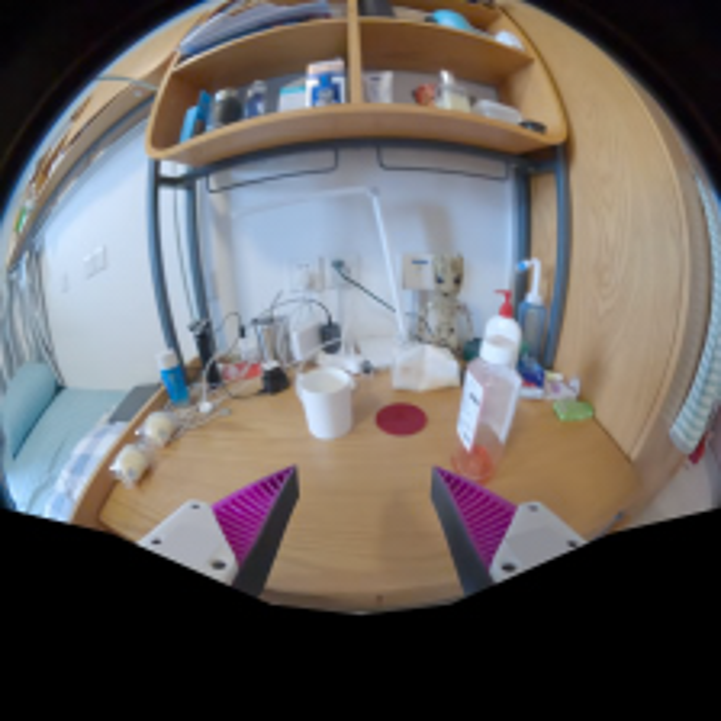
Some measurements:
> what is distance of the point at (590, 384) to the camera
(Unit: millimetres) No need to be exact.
Estimated at 414 mm.
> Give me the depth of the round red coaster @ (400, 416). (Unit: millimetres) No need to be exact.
Roughly 467 mm from the viewpoint.
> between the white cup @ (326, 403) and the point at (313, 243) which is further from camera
The more distant is the point at (313, 243).
